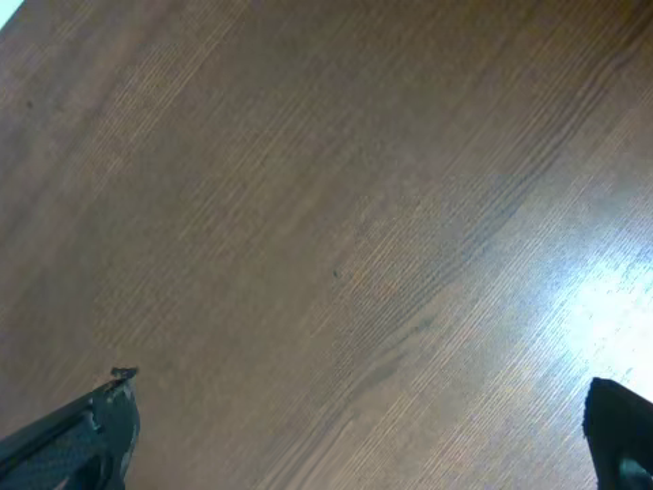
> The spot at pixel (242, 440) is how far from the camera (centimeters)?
About 35.5 centimeters.
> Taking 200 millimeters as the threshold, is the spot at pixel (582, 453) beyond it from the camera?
yes
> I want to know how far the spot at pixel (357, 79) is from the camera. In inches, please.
14.0 inches or so.
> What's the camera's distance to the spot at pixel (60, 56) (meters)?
I'd say 0.369 meters.
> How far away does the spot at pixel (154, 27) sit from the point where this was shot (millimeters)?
365 millimeters.
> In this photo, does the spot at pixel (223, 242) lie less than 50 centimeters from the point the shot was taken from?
yes
